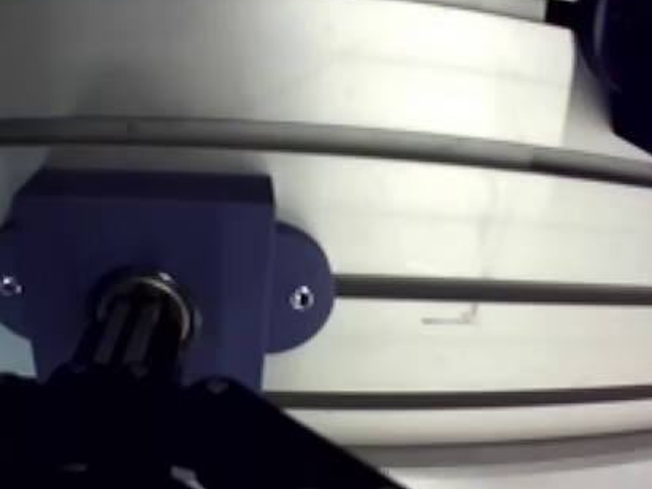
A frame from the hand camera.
Relative to the camera, the point at (x=406, y=192) sits at a depth of 19.5 cm.
The z-distance from the camera to the point at (x=316, y=65) is 17.5 cm.
The 3D distance between the point at (x=406, y=192) and the point at (x=375, y=183) comes to 1.1 cm.
The depth of the point at (x=548, y=154) is 20.4 cm.
The vector from the point at (x=316, y=65) to the point at (x=548, y=154) has a length of 8.8 cm.
The range from the camera to the point at (x=630, y=272) is 22.0 cm.
Measured from the camera, the point at (x=427, y=142) is 19.6 cm away.
